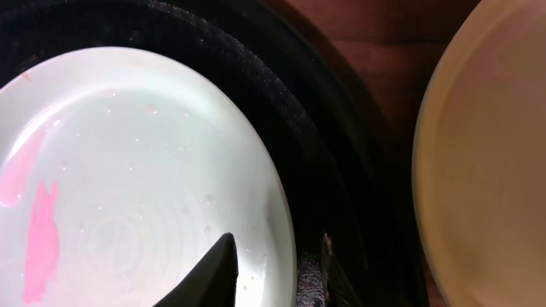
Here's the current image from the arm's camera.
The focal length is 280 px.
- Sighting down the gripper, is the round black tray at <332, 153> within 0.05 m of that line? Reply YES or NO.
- YES
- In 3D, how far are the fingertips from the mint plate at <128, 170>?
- 0.086 m
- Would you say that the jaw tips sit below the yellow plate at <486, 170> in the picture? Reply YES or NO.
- YES
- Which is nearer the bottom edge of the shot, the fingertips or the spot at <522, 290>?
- The spot at <522, 290>
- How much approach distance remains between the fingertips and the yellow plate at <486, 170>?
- 0.024 m
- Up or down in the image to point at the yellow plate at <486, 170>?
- Up
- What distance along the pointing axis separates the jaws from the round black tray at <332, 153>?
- 0.033 m
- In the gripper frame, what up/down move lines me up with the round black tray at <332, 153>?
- 0.022 m up
